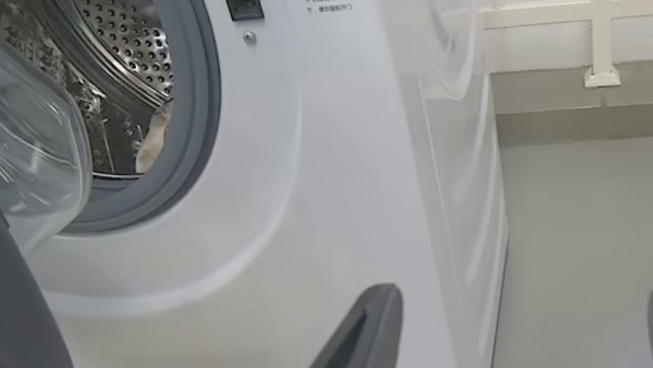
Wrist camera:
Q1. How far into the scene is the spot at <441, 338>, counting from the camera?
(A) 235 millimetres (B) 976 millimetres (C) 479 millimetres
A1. C

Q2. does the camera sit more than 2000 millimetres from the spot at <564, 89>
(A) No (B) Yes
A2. A

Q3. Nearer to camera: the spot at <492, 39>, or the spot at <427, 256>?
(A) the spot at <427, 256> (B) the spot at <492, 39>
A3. A

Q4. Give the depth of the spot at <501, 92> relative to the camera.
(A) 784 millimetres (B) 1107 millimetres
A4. B

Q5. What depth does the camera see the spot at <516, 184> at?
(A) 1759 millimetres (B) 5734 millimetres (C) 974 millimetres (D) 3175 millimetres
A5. C

